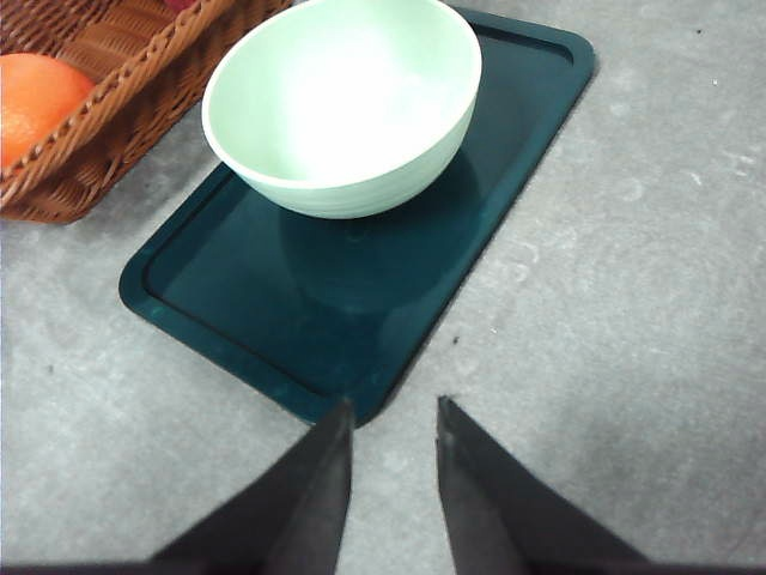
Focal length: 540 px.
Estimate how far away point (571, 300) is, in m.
0.248
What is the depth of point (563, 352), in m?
0.236
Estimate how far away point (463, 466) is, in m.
0.092
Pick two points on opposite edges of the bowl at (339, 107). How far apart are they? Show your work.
True size: about 12.4 cm
Edge pixels: (202, 109), (472, 109)
Apparent size = 472 - 202 = 270 px
